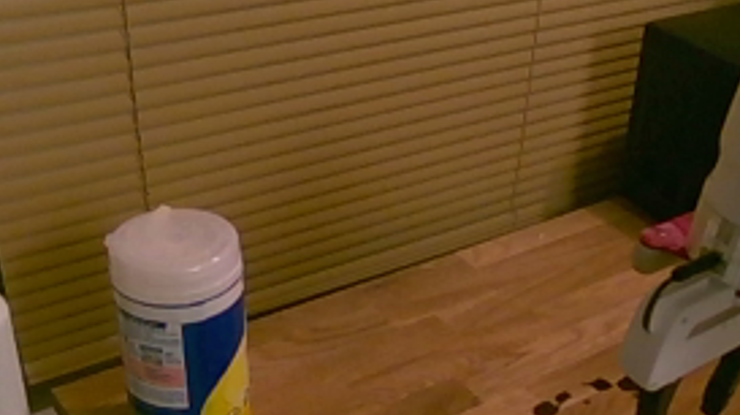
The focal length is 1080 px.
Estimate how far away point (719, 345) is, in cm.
82.1
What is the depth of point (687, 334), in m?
0.773
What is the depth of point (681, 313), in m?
0.752
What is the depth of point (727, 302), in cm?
78.8
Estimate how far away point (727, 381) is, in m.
0.908
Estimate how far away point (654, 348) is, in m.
0.767
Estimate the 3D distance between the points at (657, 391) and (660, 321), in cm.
9.3
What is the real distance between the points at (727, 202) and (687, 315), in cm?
8.4
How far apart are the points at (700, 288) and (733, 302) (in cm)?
4.0
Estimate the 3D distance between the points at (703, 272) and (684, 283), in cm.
1.9
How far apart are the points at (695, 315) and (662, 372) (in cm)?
4.9
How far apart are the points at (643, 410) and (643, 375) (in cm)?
8.7
